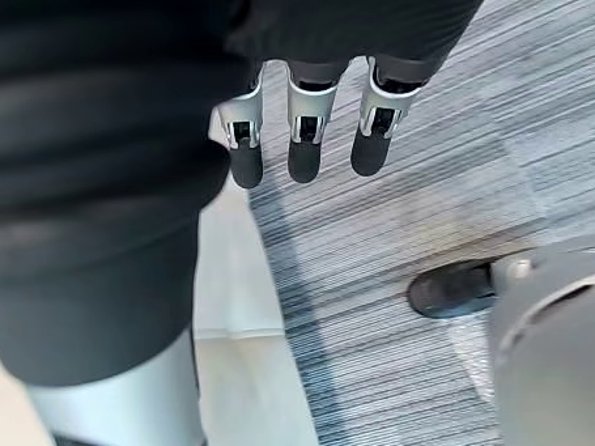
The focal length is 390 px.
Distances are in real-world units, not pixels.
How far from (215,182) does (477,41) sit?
66.1 centimetres

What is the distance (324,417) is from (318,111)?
1.790ft

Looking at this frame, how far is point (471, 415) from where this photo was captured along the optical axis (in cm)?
54.6

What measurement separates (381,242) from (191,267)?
1.808ft

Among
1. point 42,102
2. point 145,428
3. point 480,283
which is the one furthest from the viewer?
point 480,283

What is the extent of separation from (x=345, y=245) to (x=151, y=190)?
1.862 feet

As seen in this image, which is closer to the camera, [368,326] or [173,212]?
[173,212]

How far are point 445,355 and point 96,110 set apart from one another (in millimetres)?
594

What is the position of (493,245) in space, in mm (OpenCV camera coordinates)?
(265, 30, 557)

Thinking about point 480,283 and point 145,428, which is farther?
point 480,283

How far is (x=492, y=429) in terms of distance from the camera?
1.770ft

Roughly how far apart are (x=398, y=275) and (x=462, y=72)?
31.6 cm

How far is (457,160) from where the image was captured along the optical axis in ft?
1.912

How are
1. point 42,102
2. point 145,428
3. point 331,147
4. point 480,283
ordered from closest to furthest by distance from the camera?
point 42,102 → point 145,428 → point 480,283 → point 331,147

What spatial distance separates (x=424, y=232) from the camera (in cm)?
58.3

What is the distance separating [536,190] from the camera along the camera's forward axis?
0.552 m

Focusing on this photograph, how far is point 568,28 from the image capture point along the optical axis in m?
0.569

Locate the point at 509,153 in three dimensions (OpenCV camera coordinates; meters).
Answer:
(0.292, -0.096, 0.565)

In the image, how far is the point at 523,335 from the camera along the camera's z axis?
225 millimetres

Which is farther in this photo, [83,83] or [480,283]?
[480,283]

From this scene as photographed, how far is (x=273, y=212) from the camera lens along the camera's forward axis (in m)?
0.653

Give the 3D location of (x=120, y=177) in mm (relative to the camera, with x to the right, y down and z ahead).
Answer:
(-23, -6, 51)

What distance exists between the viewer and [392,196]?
1.974ft
